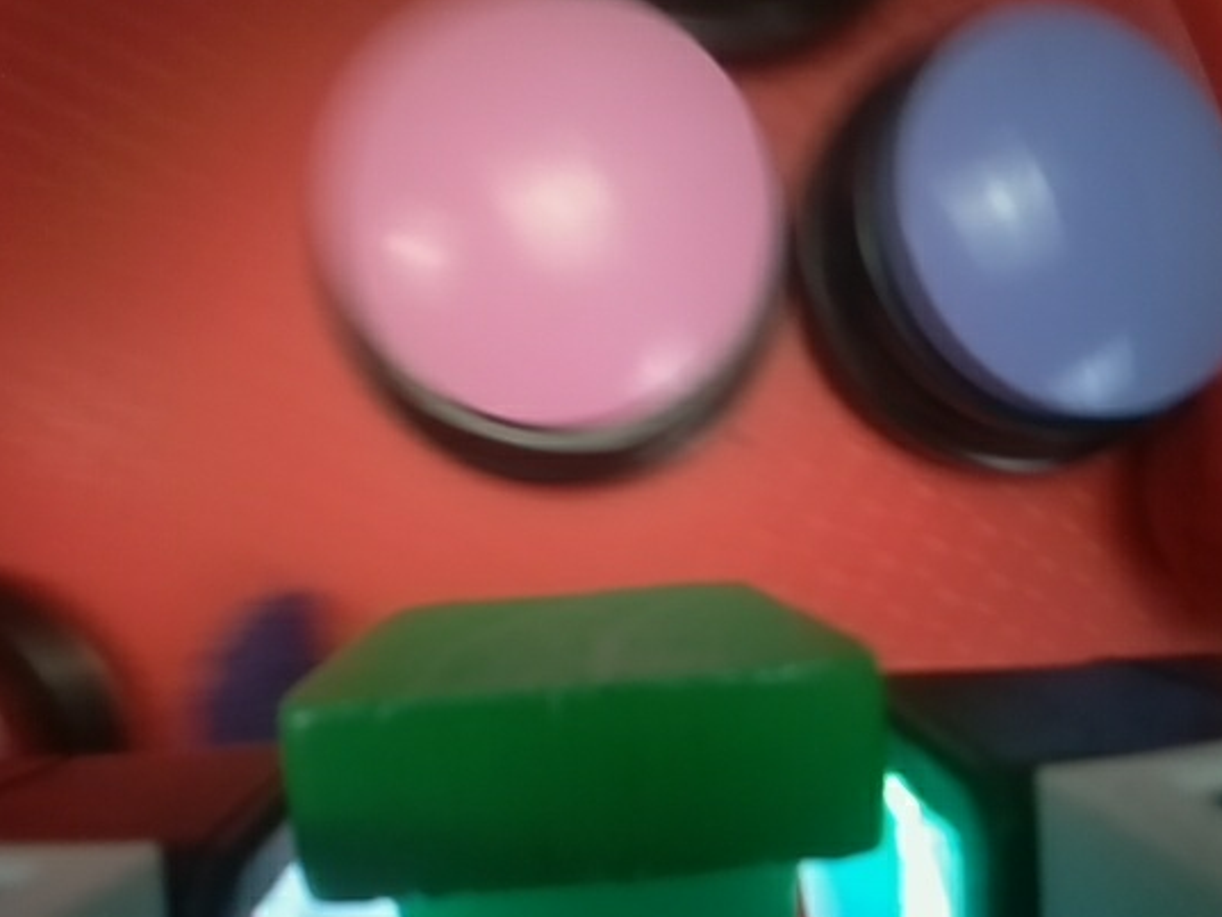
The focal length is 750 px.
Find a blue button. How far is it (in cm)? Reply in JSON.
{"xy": [1070, 215], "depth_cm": 11.8}
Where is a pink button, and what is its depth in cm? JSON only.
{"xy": [547, 201], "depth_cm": 11.5}
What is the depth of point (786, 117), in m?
0.152
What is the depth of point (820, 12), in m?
0.142
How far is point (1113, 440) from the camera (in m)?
0.144
